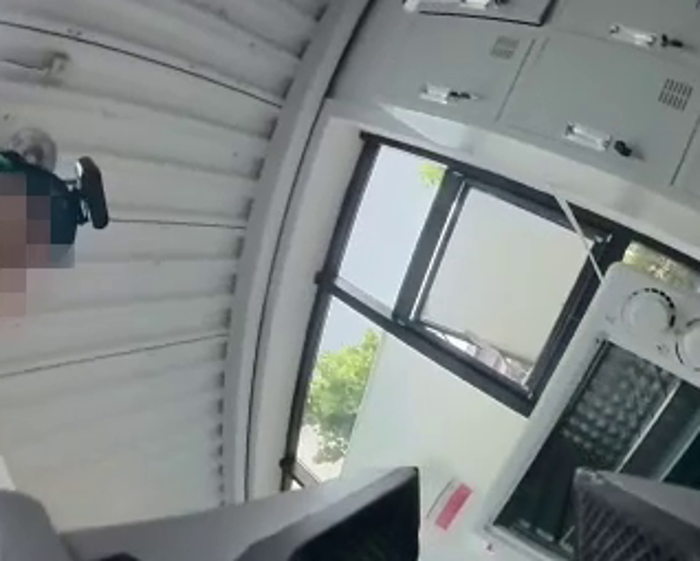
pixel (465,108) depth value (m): 0.81
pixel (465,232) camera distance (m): 1.70
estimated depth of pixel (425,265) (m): 1.76
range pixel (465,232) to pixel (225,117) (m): 1.45
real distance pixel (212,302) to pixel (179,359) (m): 0.43
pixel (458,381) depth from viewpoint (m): 1.65
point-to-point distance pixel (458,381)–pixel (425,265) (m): 0.65
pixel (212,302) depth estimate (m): 2.28
